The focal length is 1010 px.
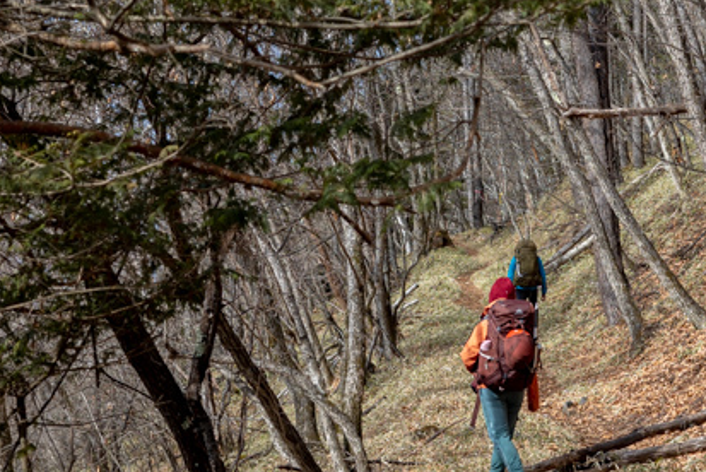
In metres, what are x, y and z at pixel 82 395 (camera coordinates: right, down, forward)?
(-4.32, 2.53, 16.58)

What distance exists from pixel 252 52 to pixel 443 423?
906cm

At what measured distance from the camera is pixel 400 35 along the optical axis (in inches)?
187

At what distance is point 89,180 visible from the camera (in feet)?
15.6

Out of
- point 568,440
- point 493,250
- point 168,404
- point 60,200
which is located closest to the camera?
point 60,200

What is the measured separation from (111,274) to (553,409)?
28.4ft

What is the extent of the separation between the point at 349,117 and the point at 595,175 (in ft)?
33.0

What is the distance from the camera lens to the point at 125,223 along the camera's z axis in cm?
523

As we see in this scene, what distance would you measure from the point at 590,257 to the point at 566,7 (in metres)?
19.6

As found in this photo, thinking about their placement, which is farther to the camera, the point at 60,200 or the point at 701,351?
the point at 701,351

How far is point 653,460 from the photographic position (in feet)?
30.4

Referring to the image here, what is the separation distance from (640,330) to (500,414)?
6.35 metres

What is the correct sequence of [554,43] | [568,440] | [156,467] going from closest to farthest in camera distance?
[568,440]
[554,43]
[156,467]

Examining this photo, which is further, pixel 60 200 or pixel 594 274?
pixel 594 274

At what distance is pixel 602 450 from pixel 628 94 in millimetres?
27933

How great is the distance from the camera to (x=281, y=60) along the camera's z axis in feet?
17.6

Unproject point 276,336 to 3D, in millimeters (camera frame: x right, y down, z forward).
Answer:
(-797, 1024, 10671)

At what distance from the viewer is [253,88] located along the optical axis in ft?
30.2

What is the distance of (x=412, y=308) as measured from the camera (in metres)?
24.5

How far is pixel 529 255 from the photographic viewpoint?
419 inches

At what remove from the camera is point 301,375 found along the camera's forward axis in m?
10.5

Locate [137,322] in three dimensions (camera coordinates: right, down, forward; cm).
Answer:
(-134, 53, 638)

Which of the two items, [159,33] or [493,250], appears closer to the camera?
[159,33]
